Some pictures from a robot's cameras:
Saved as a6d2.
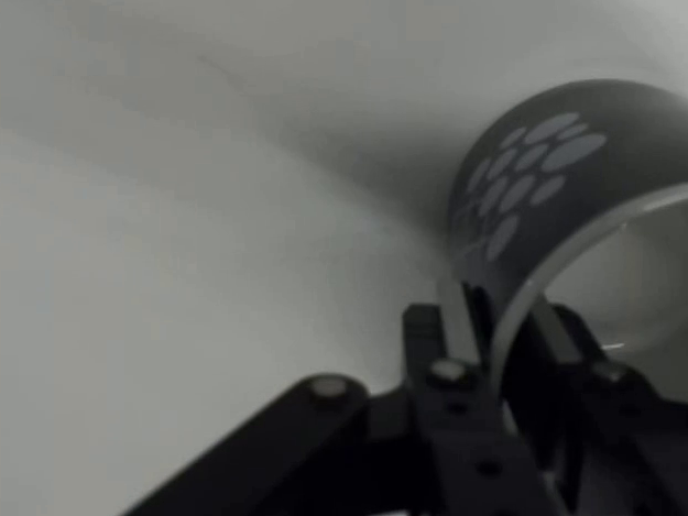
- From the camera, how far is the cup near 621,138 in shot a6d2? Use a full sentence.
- The cup near 621,138 in shot a6d2 sits 0.171 metres from the camera.
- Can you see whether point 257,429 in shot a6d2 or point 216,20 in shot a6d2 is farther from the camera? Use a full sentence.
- Looking at point 257,429 in shot a6d2 and point 216,20 in shot a6d2, the one further back is point 216,20 in shot a6d2.
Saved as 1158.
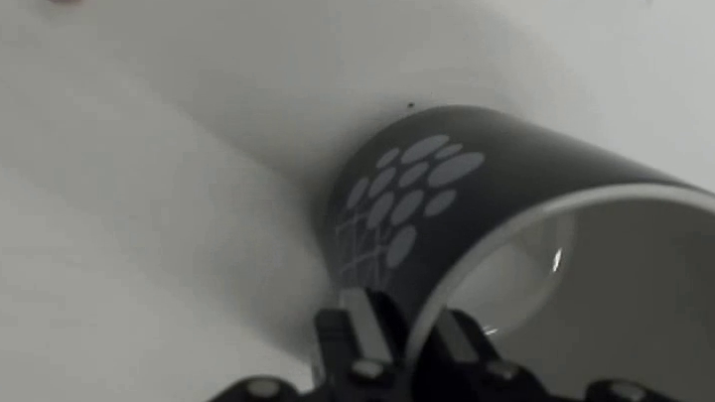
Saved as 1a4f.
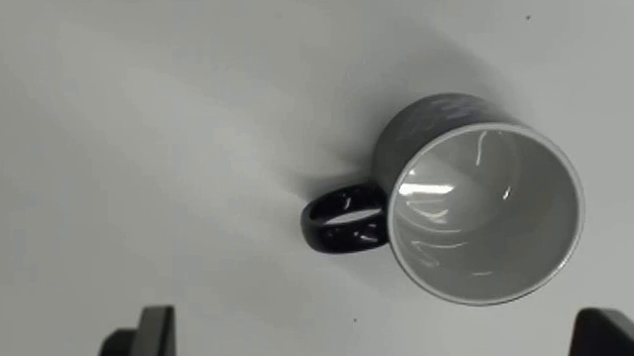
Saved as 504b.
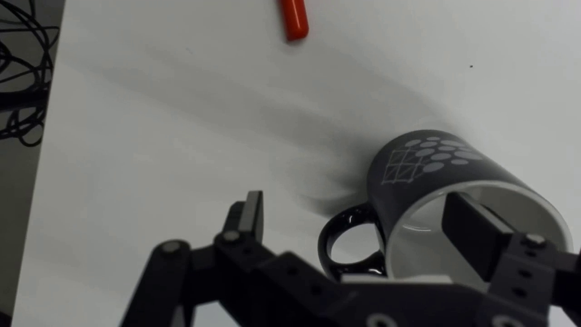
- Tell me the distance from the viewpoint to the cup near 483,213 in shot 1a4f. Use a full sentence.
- The depth of the cup near 483,213 in shot 1a4f is 0.427 metres.
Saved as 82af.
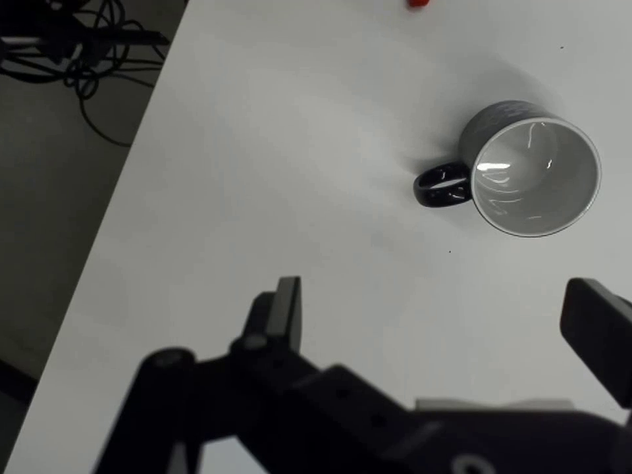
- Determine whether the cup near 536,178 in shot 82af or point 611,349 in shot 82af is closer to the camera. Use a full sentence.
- Of the two, the cup near 536,178 in shot 82af and point 611,349 in shot 82af, the one nearest the camera is point 611,349 in shot 82af.
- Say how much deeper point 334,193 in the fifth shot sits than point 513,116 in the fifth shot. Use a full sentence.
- Point 334,193 in the fifth shot is farther from the camera than point 513,116 in the fifth shot by 0.122 metres.
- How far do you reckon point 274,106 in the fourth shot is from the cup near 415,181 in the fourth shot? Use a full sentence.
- The straight-line distance between point 274,106 in the fourth shot and the cup near 415,181 in the fourth shot is 0.120 metres.
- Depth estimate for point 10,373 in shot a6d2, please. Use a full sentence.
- The z-distance from the camera to point 10,373 in shot a6d2 is 0.278 metres.
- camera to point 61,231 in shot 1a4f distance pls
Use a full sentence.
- Along the camera's viewing axis, point 61,231 in shot 1a4f is 0.438 metres out.
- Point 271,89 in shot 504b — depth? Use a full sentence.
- The depth at point 271,89 in shot 504b is 0.248 metres.
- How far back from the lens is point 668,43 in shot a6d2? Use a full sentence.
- Point 668,43 in shot a6d2 appears at a camera distance of 0.218 metres.
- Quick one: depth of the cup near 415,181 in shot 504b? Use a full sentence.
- The cup near 415,181 in shot 504b is at a depth of 0.178 metres.
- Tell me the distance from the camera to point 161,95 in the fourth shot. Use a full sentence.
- From where the picture was taken, point 161,95 in the fourth shot is about 0.260 metres away.
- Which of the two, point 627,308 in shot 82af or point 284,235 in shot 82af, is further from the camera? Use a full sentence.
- Measured from the camera, the farther of point 627,308 in shot 82af and point 284,235 in shot 82af is point 284,235 in shot 82af.
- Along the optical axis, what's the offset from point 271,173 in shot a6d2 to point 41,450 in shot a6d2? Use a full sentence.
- Depth-wise, point 41,450 in shot a6d2 exceeds point 271,173 in shot a6d2 by 0.045 metres.
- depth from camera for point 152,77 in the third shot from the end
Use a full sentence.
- The distance between the lens and point 152,77 in the third shot from the end is 0.415 metres.
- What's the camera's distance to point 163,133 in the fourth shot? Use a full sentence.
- The z-distance from the camera to point 163,133 in the fourth shot is 0.271 metres.
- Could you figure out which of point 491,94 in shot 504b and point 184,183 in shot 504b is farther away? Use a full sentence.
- Out of point 491,94 in shot 504b and point 184,183 in shot 504b, the one further from the camera is point 184,183 in shot 504b.
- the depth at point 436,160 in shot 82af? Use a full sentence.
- The camera sees point 436,160 in shot 82af at a depth of 0.424 metres.
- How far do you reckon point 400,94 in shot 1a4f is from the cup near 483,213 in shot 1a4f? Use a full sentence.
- The cup near 483,213 in shot 1a4f lies at a distance from point 400,94 in shot 1a4f of about 0.083 metres.
